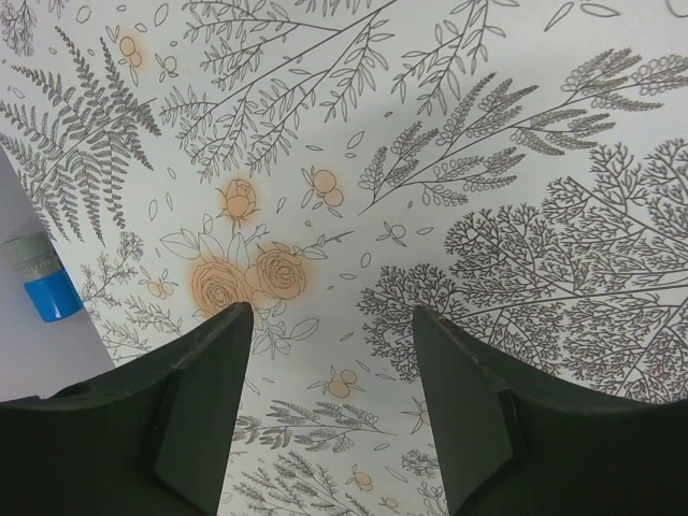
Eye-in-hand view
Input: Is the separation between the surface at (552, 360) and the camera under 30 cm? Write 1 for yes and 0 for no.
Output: 1
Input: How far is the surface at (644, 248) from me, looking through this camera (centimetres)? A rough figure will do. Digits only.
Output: 14
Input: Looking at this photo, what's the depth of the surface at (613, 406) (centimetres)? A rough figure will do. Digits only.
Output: 6
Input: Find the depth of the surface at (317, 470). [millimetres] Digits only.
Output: 247
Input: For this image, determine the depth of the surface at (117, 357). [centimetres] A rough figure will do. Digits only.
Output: 28
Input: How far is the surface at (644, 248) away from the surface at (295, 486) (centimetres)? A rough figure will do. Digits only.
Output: 23
